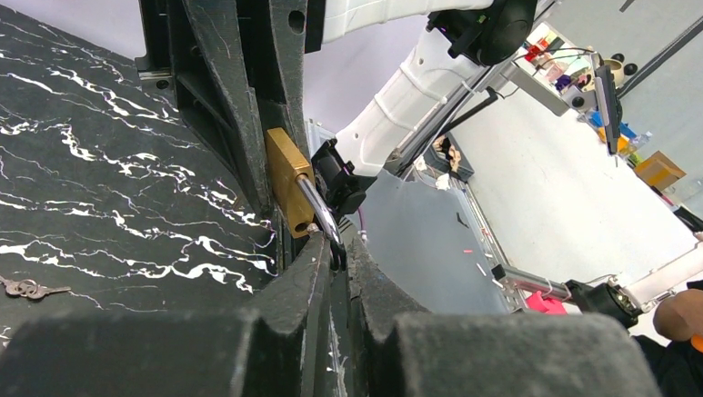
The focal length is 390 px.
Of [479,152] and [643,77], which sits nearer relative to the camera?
[643,77]

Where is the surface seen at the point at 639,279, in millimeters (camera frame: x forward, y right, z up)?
(923, 674, -189)

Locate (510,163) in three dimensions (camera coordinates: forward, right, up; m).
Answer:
(2.855, 1.149, 0.250)

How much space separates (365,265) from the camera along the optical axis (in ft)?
0.354

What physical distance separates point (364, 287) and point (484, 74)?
78.7cm

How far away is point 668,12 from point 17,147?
3.294 m

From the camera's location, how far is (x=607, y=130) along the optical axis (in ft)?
2.140

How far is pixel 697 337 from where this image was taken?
30.55 inches

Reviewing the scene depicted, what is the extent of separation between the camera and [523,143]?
2.824 meters

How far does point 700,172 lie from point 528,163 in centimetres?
90.4

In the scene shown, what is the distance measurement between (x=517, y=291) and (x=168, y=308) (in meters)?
0.733

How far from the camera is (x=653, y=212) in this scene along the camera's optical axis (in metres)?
2.056

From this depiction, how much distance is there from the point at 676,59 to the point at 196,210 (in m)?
2.926

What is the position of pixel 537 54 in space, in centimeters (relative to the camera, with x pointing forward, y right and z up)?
(315.5, 149.7, 115.4)

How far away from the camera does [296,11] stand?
0.540 ft

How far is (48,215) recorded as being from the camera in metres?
0.400

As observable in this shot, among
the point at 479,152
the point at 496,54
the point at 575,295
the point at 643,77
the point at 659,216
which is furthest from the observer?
the point at 479,152

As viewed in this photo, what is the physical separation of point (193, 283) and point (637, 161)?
262.9cm

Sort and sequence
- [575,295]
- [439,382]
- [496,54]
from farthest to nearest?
[575,295]
[496,54]
[439,382]

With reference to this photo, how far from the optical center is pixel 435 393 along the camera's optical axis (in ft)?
0.099

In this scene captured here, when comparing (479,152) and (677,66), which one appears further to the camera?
(479,152)

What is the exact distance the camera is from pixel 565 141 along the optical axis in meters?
2.567

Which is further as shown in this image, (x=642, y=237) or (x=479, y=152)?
(x=479, y=152)
